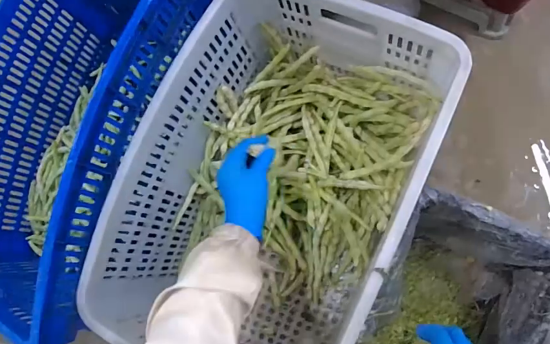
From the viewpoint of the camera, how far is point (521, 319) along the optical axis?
0.484 m

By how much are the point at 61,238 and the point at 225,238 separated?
0.766 ft

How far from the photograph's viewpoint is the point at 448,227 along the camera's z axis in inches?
22.84

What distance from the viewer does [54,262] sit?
1.513ft

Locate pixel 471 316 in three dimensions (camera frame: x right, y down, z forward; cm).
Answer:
(35.4, 26.1, 62.4)

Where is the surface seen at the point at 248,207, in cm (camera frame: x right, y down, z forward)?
(-3.1, 4.0, 46.3)

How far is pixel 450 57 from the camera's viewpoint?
1.609ft

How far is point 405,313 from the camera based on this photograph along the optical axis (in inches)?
24.89

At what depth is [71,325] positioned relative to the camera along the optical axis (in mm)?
495

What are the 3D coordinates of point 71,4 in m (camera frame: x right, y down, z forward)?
(-0.535, -0.427, 0.845)

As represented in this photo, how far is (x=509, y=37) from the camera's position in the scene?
0.732 m

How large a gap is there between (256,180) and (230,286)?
0.136 metres

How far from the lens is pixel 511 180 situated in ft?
2.233

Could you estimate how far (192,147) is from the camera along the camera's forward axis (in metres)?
0.677
